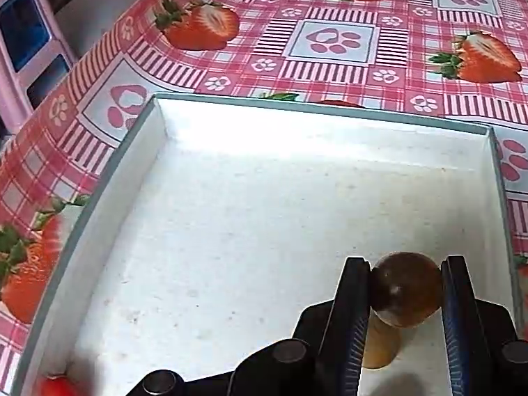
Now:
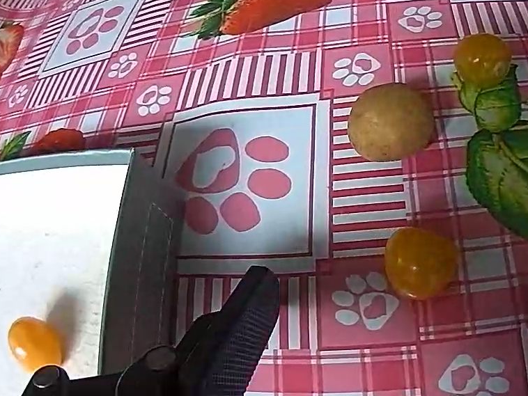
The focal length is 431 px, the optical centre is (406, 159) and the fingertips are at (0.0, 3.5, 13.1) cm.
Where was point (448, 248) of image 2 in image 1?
out of view
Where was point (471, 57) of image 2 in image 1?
out of view
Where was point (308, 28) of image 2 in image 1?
[514, 91]
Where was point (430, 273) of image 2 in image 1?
out of view
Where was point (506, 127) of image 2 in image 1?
out of view
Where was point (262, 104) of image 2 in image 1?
[504, 124]
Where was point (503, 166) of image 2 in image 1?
out of view
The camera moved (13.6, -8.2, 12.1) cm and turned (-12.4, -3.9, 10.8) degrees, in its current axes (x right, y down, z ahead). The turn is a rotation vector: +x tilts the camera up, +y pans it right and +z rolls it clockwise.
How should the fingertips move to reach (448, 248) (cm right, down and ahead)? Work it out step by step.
Match in image 1: out of view, so can't triangulate
Depth by eye ≈ 11.7 cm
Right of the camera = (x − centre x) × depth / focal length = (448 − 406) × 11.7 / 431 = 1.1 cm
Down from the camera = (y − centre y) × depth / focal length = (248 − 159) × 11.7 / 431 = 2.4 cm
From the fingertips = (right, down, depth) − fingertips = (1.1, 2.4, 11.7) − (0.0, 3.5, 13.1) = (1.1, -1.1, -1.4) cm
Between the fingers? maybe
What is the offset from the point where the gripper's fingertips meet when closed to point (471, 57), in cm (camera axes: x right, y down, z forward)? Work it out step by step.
Match in image 1: out of view, so can't triangulate
Depth by eye ≈ 15.2 cm
Right of the camera = (x − centre x) × depth / focal length = (471 − 406) × 15.2 / 431 = 2.3 cm
Down from the camera = (y − centre y) × depth / focal length = (57 − 159) × 15.2 / 431 = -3.6 cm
From the fingertips = (right, down, depth) − fingertips = (2.3, -3.6, 15.2) − (0.0, 3.5, 13.1) = (2.3, -7.1, 2.1) cm
Between the fingers? no
